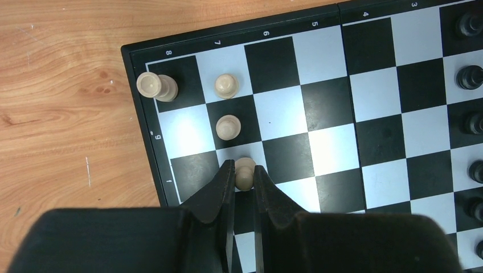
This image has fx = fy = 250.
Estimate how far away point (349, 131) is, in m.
0.17
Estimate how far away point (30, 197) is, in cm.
18.5
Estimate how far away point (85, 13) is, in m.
0.17
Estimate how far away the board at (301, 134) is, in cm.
17.1
